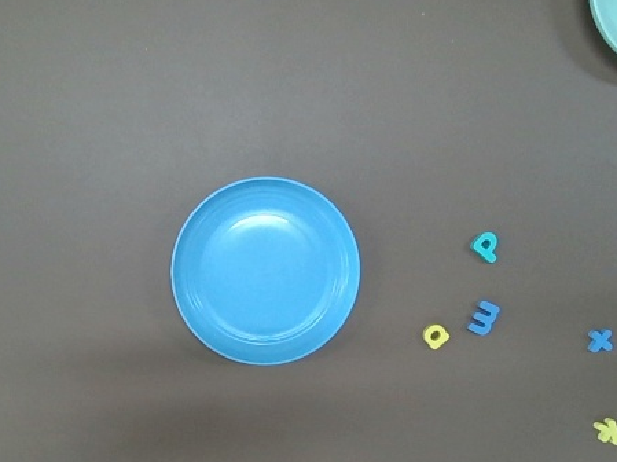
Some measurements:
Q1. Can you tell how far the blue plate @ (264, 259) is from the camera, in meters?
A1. Roughly 0.571 meters

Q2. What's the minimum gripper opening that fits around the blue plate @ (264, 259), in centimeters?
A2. Roughly 19.5 centimeters

